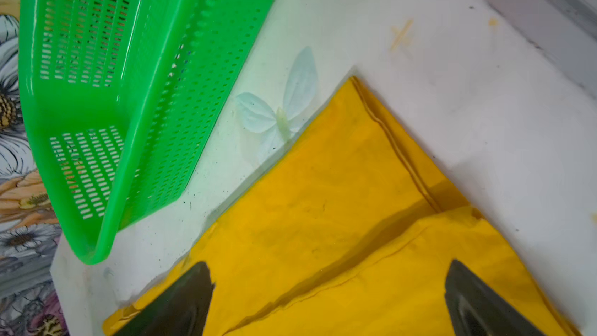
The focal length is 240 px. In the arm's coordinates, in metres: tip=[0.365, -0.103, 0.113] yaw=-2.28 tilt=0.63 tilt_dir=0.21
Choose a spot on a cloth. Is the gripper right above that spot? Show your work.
Cloth: at (330, 251)
Where the gripper would land: (390, 197)
Offset right in the image ≈ -0.052 m
Offset up in the image ≈ -0.054 m
Image right, in the arm's axes = (cos(yaw), sin(yaw)) = (cos(-2.28), sin(-2.28)) = (-0.651, -0.759)
Image up, in the arm's axes = (-sin(yaw), cos(yaw)) = (0.759, -0.651)
Move = offset right × image right + offset up × image up = -0.052 × (-0.651, -0.759) + (-0.054) × (0.759, -0.651) = (-0.007, 0.075) m
Target = tip + move = (0.365, -0.103) + (-0.007, 0.075) = (0.358, -0.028) m
Length of the move = √((-0.007)² + 0.075²) = 0.075 m
Lined up (within 0.02 m)? 0.075 ≥ 0.02, so no
